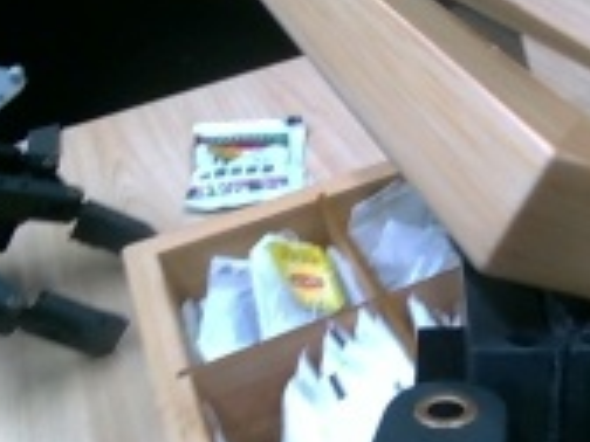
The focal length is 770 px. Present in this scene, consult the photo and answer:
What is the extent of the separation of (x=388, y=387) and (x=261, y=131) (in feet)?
0.99

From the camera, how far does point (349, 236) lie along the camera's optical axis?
12.03 inches

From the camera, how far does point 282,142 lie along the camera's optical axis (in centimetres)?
49.6

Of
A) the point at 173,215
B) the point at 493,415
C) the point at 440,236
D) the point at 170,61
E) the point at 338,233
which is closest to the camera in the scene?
the point at 493,415

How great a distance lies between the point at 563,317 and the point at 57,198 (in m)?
0.36

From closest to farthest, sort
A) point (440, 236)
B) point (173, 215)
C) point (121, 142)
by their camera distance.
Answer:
point (440, 236), point (173, 215), point (121, 142)

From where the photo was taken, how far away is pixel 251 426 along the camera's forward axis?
0.27 meters

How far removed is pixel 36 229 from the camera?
0.48 metres

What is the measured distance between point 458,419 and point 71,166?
48.8 cm

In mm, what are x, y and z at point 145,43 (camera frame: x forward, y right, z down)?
(1041, -183, -227)

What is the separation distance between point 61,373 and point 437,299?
0.19 m

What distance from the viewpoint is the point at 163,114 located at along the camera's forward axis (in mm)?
562

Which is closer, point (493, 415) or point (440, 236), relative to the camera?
point (493, 415)

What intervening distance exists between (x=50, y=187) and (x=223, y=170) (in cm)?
10.7

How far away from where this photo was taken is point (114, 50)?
102.8 centimetres

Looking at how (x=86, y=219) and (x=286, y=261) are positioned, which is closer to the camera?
(x=286, y=261)

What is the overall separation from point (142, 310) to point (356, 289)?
0.251ft

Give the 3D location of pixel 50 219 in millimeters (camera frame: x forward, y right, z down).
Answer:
(415, -118, -1)

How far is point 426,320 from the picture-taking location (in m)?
0.26

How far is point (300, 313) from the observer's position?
0.920ft

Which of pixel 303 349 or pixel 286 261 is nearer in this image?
pixel 303 349

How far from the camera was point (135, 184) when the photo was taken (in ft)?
1.63

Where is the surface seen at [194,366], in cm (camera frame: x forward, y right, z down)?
(25.8, -3.1, 4.7)
